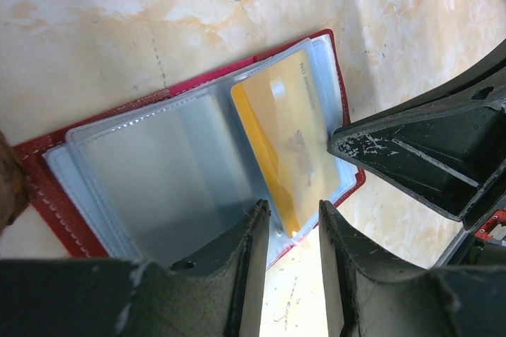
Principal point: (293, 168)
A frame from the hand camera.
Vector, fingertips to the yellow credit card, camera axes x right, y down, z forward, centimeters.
-0.9, -5.3, -0.6
